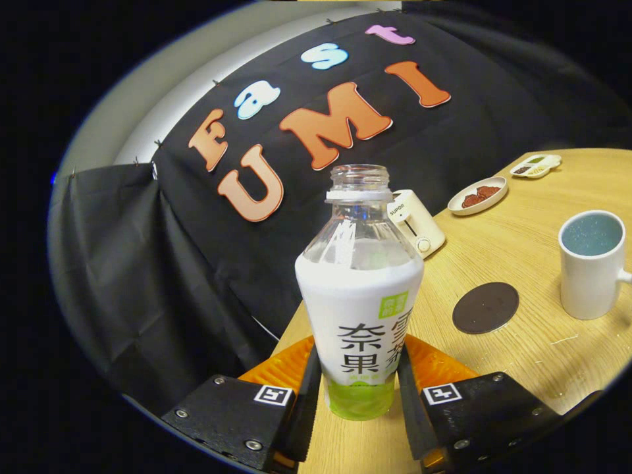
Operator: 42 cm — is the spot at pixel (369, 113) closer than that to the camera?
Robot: Nope.
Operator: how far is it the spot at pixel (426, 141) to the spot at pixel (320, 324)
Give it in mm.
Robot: 714
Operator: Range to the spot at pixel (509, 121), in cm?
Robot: 44.7
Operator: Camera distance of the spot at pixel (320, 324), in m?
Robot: 0.091
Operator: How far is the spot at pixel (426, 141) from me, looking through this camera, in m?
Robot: 0.568
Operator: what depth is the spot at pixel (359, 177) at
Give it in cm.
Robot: 8.6
